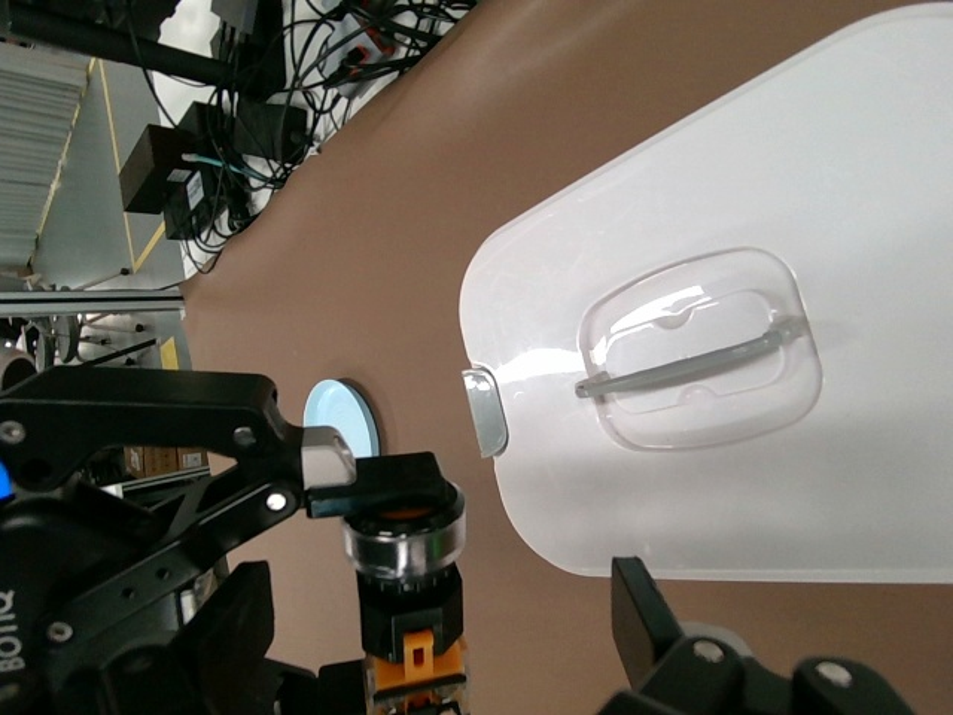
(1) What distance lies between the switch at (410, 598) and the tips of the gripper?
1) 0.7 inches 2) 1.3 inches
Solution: 1
